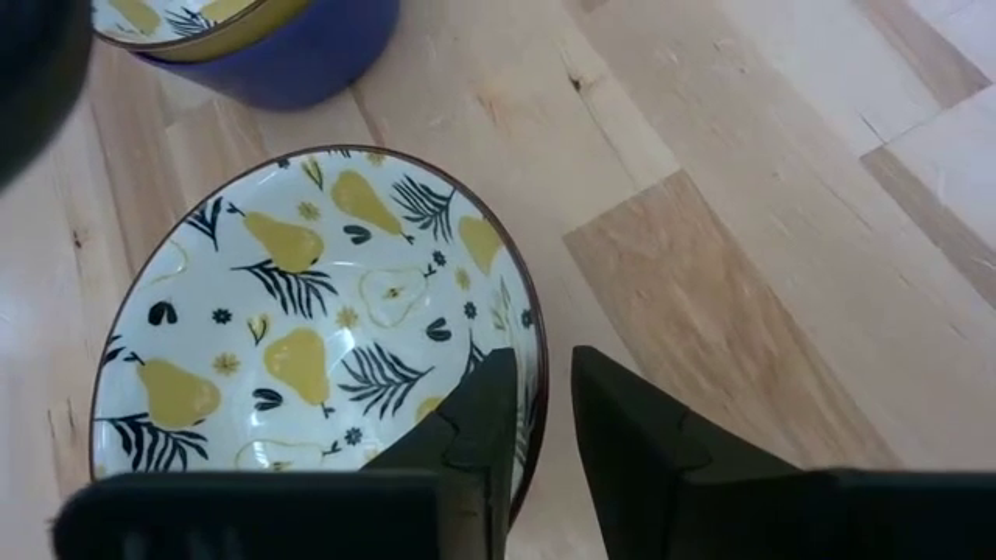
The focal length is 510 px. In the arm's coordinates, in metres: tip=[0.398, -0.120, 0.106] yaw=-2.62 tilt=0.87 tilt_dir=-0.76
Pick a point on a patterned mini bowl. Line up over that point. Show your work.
Patterned mini bowl: at (171, 25)
Where the gripper would land: (548, 373)
Error right in the picture ≈ -0.149 m
Error up in the picture ≈ 0.158 m
Picture right, in the arm's axes = (cos(yaw), sin(yaw)) = (cos(-2.62), sin(-2.62)) = (-0.867, -0.498)
Picture up, in the arm's axes = (-sin(yaw), cos(yaw)) = (0.498, -0.867)
Move = error right * picture right + error up * picture up = -0.149 * (-0.867, -0.498) + 0.158 * (0.498, -0.867) = (0.208, -0.063) m
New position = tip + move = (0.398, -0.120) + (0.208, -0.063) = (0.606, -0.183) m
Distance to move = sqrt(0.208^2 + (-0.063)^2) = 0.217 m
Lined up to begin with (within 0.02 m)? 0.217 >= 0.02, so no
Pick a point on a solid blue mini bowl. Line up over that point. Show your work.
Solid blue mini bowl: at (291, 69)
Where the gripper would land: (548, 373)
Error right in the picture ≈ -0.089 m
Error up in the picture ≈ 0.122 m
Picture right, in the arm's axes = (cos(yaw), sin(yaw)) = (cos(-2.62), sin(-2.62)) = (-0.867, -0.498)
Picture up, in the arm's axes = (-sin(yaw), cos(yaw)) = (0.498, -0.867)
Move = error right * picture right + error up * picture up = -0.089 * (-0.867, -0.498) + 0.122 * (0.498, -0.867) = (0.138, -0.061) m
New position = tip + move = (0.398, -0.120) + (0.138, -0.061) = (0.536, -0.181) m
Distance to move = sqrt(0.138^2 + (-0.061)^2) = 0.151 m
Lined up to begin with (within 0.02 m)? 0.151 >= 0.02, so no
